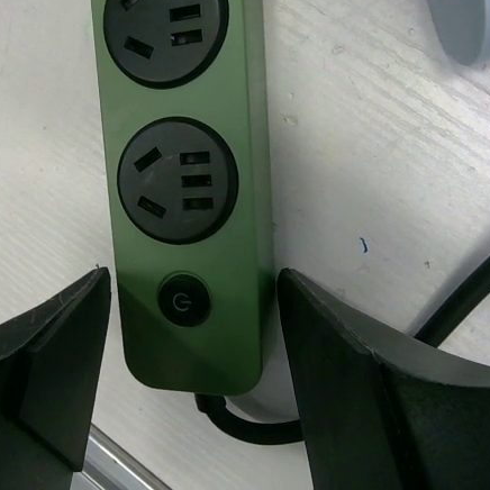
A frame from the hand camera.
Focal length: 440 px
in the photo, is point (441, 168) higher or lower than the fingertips Higher.
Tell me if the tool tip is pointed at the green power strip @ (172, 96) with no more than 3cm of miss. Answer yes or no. No.
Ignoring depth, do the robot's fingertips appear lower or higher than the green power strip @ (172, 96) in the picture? Lower.
